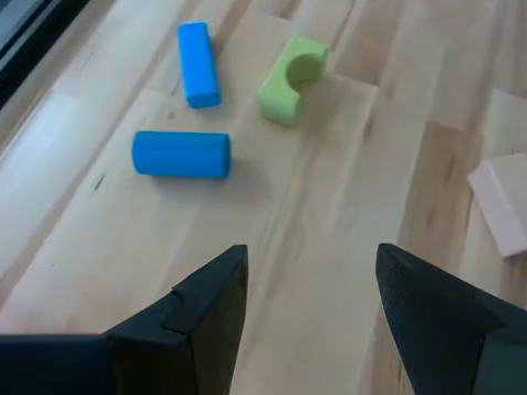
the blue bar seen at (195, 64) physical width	3 cm
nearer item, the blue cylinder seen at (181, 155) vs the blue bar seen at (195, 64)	the blue cylinder
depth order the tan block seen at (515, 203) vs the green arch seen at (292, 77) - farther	the green arch
